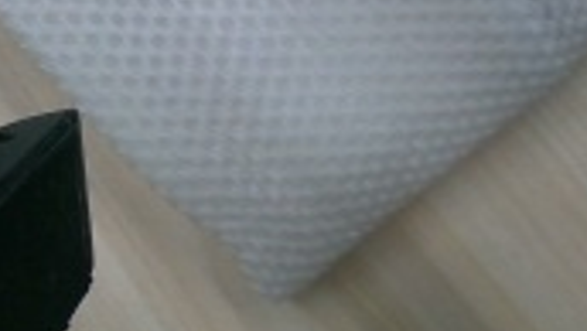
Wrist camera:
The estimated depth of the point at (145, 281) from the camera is 17.5 cm.
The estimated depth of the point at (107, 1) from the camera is 15.0 cm.
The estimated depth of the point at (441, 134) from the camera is 15.6 cm.
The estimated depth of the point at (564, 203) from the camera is 16.4 cm.
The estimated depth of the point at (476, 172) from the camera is 16.7 cm.
